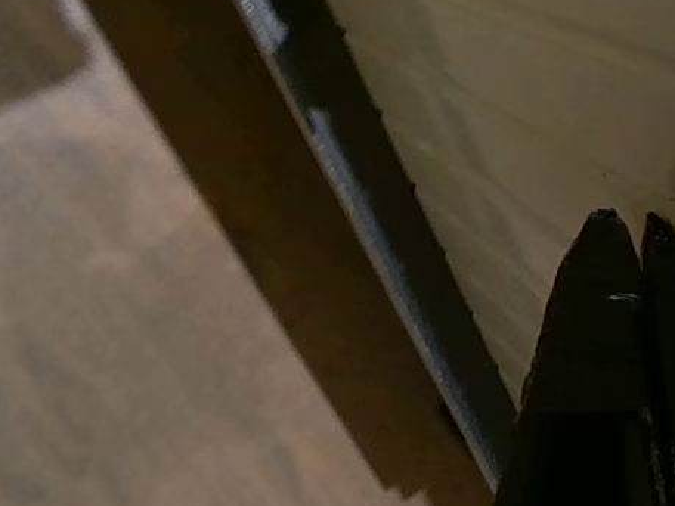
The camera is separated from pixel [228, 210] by 52.8 cm.
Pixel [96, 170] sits 50.1 cm from the camera.
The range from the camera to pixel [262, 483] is 59.6 cm.
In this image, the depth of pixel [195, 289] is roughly 53.8 cm.
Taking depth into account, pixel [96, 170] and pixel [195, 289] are 8.1 cm apart.
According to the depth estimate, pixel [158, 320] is 53.7 cm from the camera.
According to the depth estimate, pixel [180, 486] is 57.8 cm from the camera.
